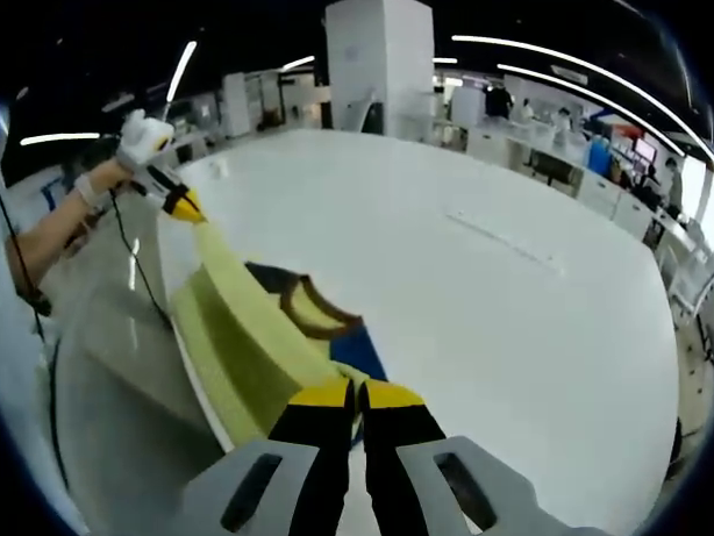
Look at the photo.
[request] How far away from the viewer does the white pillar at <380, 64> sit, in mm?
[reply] 2069 mm
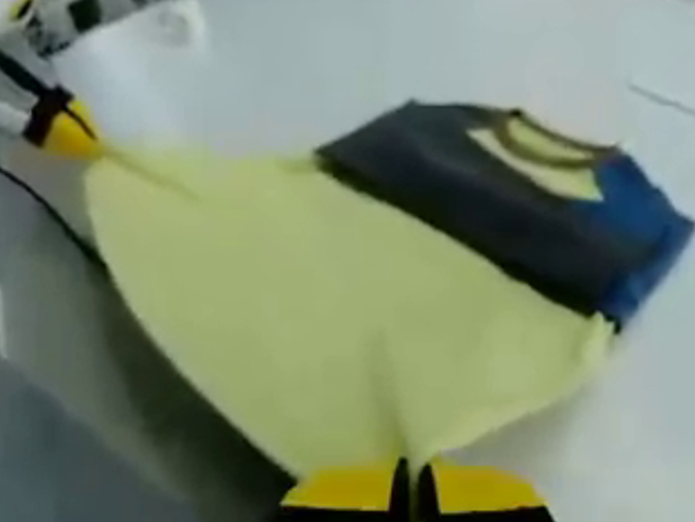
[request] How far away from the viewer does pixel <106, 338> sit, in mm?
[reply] 361 mm
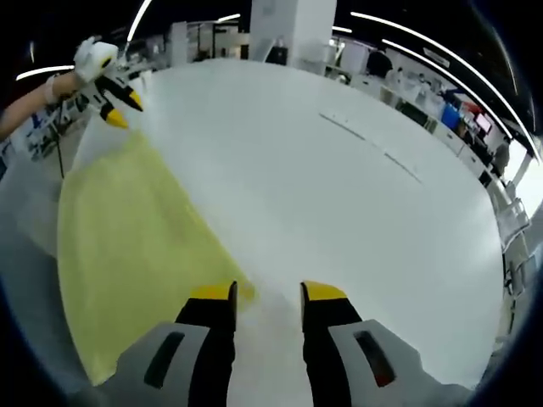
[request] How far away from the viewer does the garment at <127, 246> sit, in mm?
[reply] 138 mm
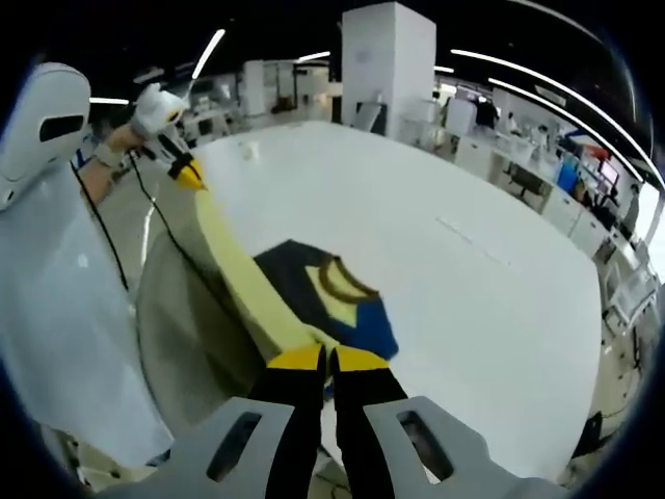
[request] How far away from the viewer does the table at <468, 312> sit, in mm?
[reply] 362 mm
